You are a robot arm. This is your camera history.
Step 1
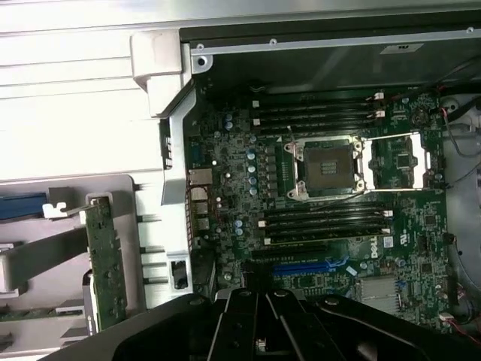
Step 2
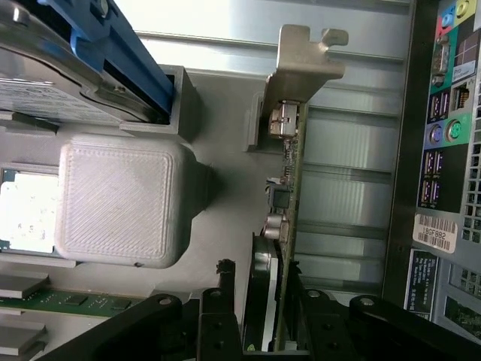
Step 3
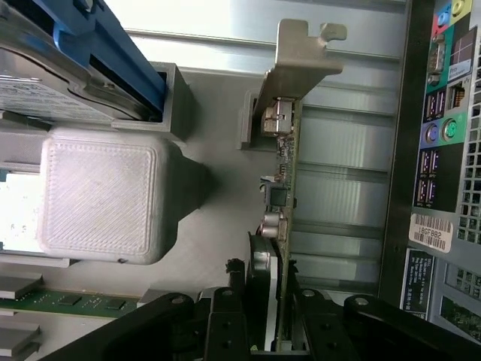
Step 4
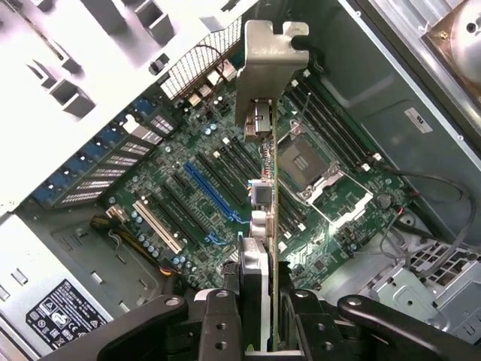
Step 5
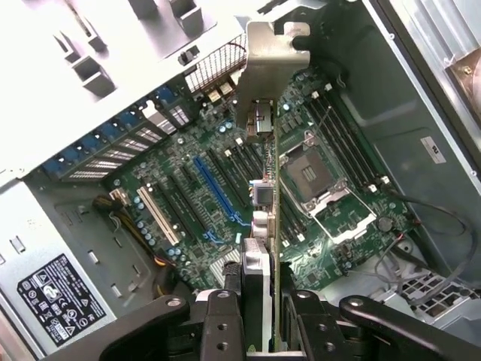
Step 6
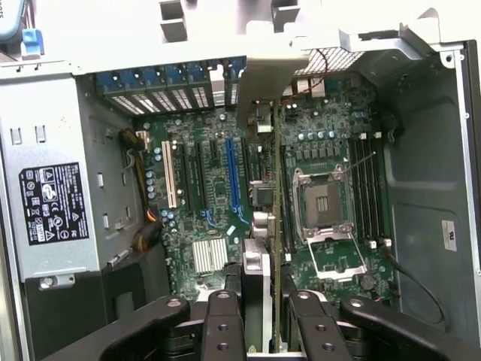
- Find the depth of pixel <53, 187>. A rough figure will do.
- 24 centimeters or so.
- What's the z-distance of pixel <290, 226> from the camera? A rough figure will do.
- 40 centimeters.
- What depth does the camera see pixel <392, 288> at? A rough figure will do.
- I'd estimate 40 centimeters.
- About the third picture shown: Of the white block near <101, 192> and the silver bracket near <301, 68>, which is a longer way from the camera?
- The silver bracket is further.
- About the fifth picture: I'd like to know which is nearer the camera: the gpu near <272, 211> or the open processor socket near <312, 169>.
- The gpu is closest.
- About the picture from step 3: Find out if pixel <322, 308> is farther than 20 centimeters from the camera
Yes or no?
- No.
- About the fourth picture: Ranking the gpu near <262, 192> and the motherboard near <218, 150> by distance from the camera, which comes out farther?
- Farther: the motherboard
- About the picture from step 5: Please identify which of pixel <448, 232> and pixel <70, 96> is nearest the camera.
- Pixel <448, 232> is the nearer one.
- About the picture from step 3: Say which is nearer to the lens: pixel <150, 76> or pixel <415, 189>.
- Pixel <150, 76> is nearer the lens.
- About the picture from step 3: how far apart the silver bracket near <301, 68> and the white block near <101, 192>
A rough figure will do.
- About 6 centimeters, straight-line.
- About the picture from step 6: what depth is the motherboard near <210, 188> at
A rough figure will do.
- It's about 39 centimeters away.
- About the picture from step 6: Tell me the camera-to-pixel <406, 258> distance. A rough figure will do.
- Maybe 38 centimeters.
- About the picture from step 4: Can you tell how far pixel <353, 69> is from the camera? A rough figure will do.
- Roughly 32 centimeters from the viewpoint.
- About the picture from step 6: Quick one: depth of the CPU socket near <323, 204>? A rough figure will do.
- That's 40 centimeters.
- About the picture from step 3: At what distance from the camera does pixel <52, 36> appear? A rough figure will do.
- I'd estimate 7 centimeters.
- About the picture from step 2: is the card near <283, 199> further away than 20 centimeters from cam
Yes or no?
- No.
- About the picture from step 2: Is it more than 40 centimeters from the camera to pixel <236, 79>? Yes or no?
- No.
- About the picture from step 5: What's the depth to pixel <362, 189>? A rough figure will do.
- Depth: 39 centimeters.
